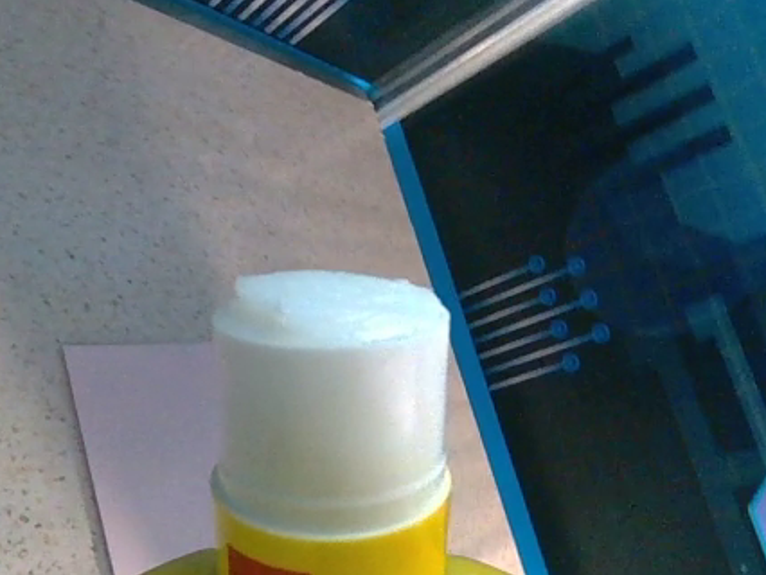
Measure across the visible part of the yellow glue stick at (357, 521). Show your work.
Physical size: about 2.3 cm
Edges: (218, 521), (446, 521)
Size in pixels = 446 - 218 = 228 px
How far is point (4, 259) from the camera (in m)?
0.372
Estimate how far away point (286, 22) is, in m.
0.677
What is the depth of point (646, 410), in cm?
68.8
